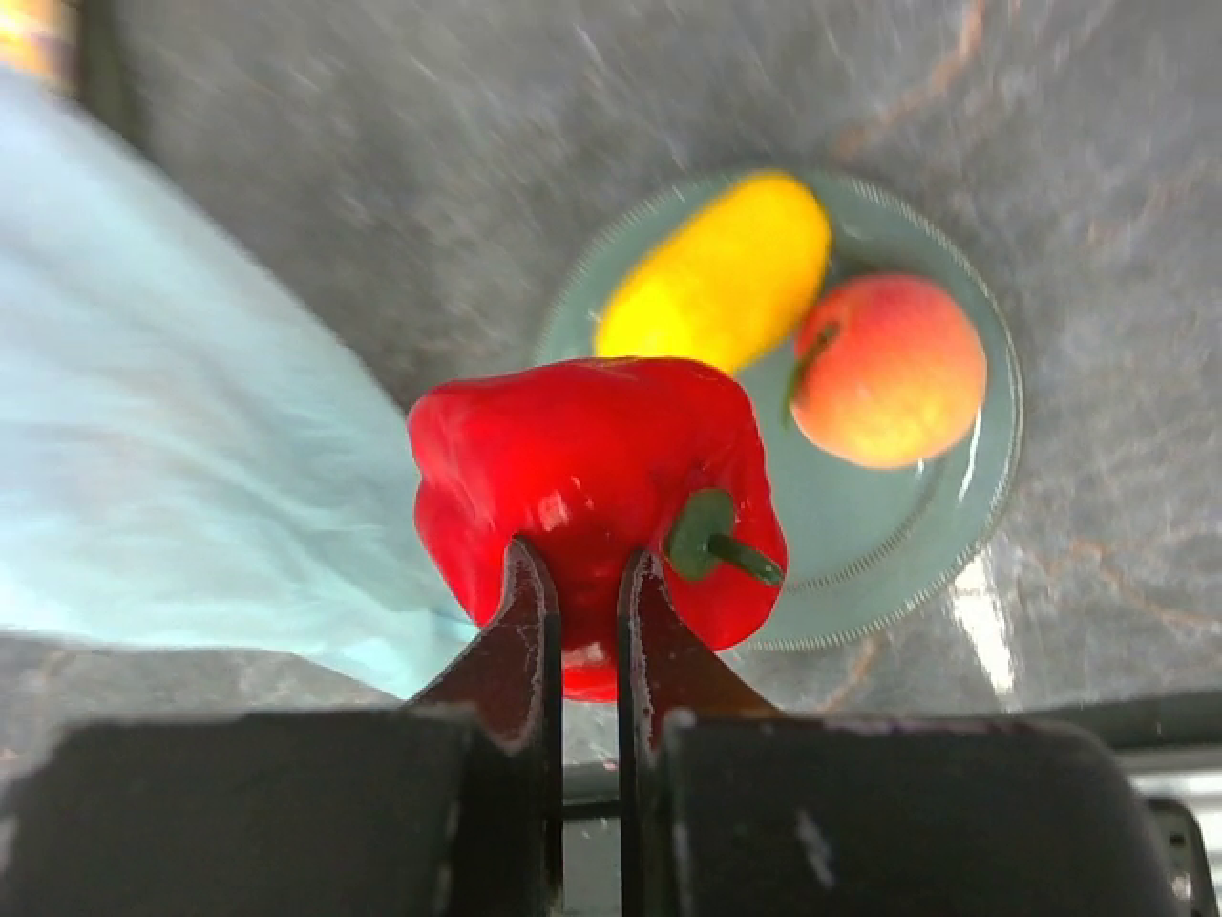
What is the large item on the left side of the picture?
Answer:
A pale blue, cloth-like sheet
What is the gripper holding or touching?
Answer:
A red bell pepper
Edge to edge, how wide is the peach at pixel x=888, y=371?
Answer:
approx. 6.7 cm
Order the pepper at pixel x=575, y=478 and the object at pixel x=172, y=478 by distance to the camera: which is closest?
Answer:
the pepper
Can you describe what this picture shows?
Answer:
A gripper holds a red bell pepper over a grey marbled surface, near a greenish plate with a yellow fruit and a red-and-yellow fruit on it, with a pale blue cloth-like item to the left.
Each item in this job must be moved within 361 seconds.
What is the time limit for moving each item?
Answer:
361 seconds
